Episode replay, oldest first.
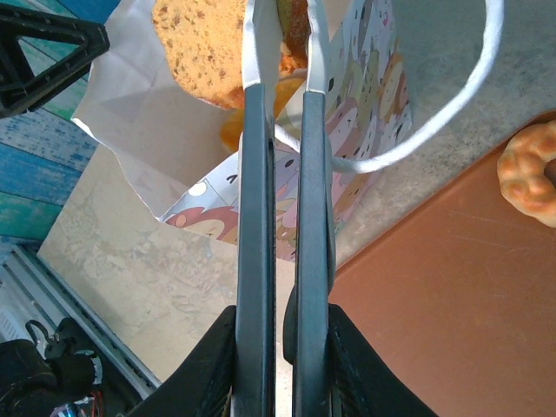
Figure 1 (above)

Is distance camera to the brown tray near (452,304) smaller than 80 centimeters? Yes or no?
Yes
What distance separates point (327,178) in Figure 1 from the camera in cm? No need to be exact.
Roughly 10 centimeters
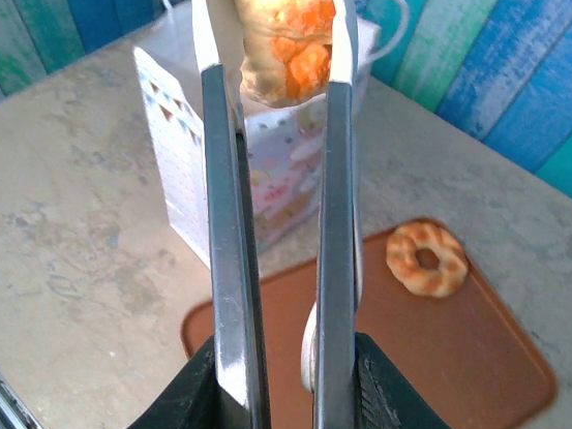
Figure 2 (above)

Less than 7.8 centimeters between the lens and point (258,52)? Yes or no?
No
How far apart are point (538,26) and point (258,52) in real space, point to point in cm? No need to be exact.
Roughly 55 centimeters
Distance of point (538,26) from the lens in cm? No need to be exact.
Roughly 54 centimeters
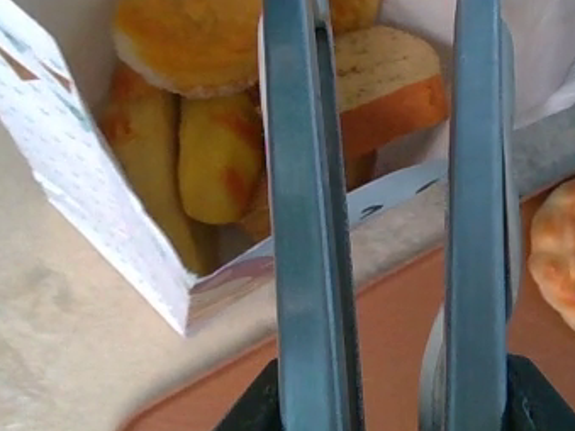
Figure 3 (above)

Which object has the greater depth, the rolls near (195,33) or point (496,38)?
The rolls near (195,33)
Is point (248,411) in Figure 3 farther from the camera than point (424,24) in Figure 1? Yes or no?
No
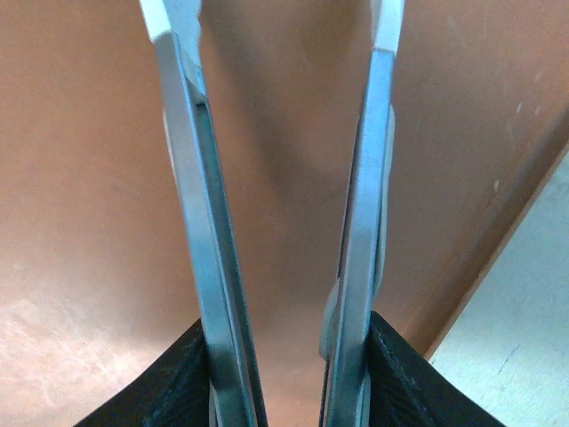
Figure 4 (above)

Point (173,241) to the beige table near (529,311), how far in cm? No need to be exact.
Roughly 18 centimeters
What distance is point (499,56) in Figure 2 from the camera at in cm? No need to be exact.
Roughly 59 centimeters
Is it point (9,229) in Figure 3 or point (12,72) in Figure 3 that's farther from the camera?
Point (9,229) in Figure 3
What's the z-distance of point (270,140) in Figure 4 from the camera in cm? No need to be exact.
Roughly 14 centimeters
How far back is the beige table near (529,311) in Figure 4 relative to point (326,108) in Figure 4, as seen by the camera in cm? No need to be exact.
Roughly 4 centimeters
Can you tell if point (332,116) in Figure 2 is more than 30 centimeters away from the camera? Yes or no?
No
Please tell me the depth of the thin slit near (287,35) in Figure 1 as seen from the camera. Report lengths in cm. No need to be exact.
Roughly 15 centimeters
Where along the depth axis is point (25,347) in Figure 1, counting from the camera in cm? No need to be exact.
Roughly 41 centimeters
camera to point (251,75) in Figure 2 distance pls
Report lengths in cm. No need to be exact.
Roughly 16 centimeters
